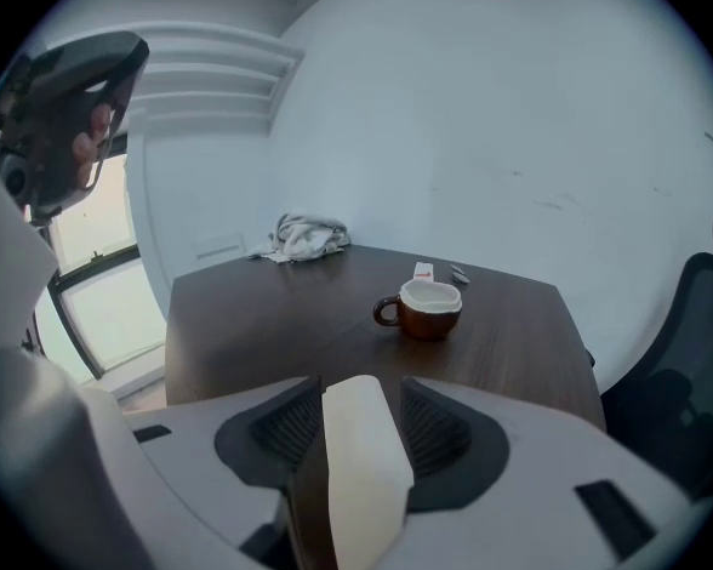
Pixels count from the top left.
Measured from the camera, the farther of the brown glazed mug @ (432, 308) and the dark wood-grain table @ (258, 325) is the dark wood-grain table.
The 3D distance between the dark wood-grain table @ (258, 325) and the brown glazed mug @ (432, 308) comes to 32 cm.
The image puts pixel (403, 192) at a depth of 73 cm.
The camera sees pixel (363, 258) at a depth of 75 cm.
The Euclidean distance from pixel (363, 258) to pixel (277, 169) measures 124 cm.
